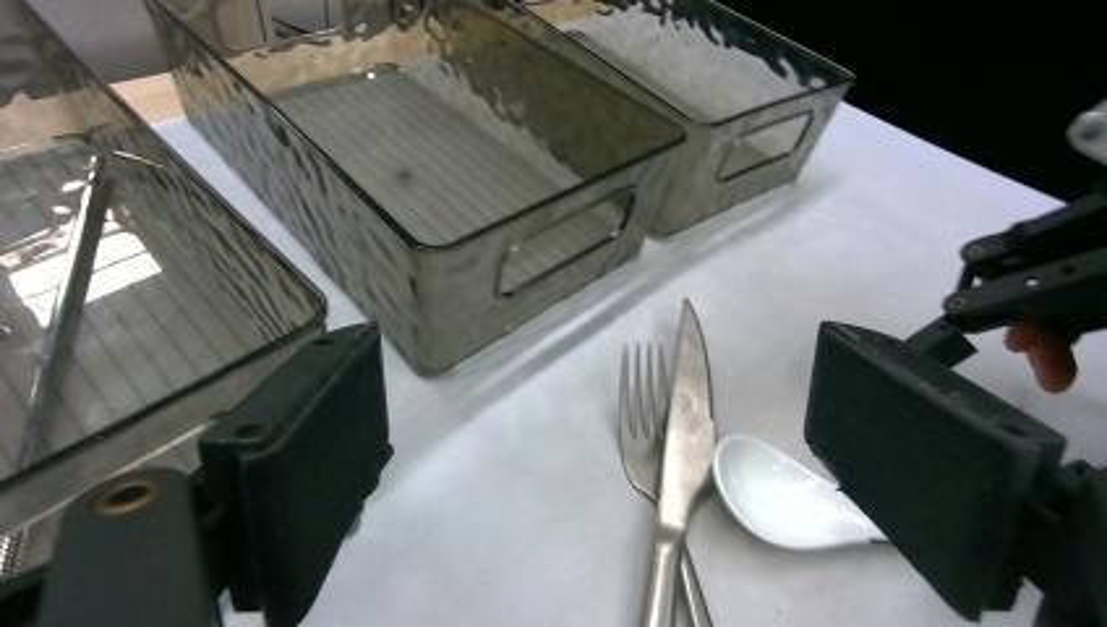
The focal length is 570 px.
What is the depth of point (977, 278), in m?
0.221
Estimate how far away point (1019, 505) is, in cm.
6.2
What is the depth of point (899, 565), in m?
0.221
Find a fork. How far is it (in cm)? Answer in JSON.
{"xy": [638, 403], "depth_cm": 25.3}
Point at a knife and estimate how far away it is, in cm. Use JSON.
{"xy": [680, 419], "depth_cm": 23.7}
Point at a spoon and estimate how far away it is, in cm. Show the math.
Position in the image: (784, 497)
Endpoints: (714, 462), (856, 545)
Size in the image = sqrt((856 - 714)^2 + (545 - 462)^2) = 164 px
Real size ≈ 6.3 cm
Distance from the camera = focal length * real size / size in the image = 570 * 6.3 / 164 = 21.9 cm
